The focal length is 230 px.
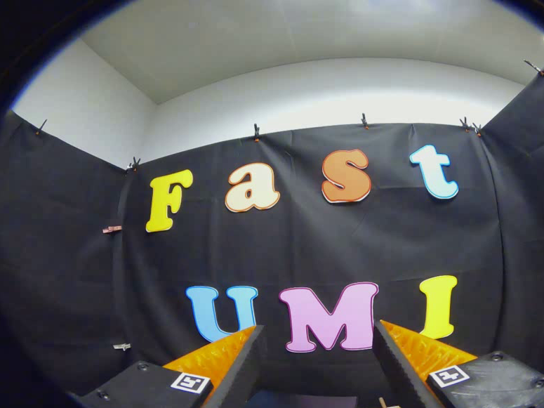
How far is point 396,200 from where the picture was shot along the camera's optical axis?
2.411ft

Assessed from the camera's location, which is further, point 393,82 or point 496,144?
point 393,82

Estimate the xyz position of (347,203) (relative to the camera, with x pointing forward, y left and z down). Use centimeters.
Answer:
(78.2, -26.8, -0.5)

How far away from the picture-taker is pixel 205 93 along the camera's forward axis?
75.27 inches

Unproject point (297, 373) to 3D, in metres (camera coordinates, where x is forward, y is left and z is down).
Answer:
(0.608, -0.050, 0.717)

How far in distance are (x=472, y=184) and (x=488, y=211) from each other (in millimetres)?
157

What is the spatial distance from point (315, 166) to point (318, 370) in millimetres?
901

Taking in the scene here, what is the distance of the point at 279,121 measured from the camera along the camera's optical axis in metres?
1.52

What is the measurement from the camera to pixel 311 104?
1.50 m

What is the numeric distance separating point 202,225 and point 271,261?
34.0 cm

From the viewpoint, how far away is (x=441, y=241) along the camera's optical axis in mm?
638

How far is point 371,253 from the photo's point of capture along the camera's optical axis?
0.70 metres

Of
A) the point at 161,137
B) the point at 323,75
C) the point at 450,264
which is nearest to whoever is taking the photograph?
the point at 450,264

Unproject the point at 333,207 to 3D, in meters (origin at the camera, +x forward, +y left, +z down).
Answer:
(0.793, -0.218, 0.013)

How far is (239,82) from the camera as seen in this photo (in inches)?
71.84

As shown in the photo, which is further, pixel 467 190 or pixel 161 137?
pixel 161 137

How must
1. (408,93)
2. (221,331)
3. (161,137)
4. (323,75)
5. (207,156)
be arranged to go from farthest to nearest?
(161,137)
(323,75)
(408,93)
(207,156)
(221,331)

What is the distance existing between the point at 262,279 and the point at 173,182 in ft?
2.19

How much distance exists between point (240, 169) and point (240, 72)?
1.61 meters

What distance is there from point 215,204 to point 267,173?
10.25 inches

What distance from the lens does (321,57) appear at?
1640mm

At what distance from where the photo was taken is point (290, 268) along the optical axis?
0.76 meters

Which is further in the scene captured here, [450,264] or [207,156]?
[207,156]
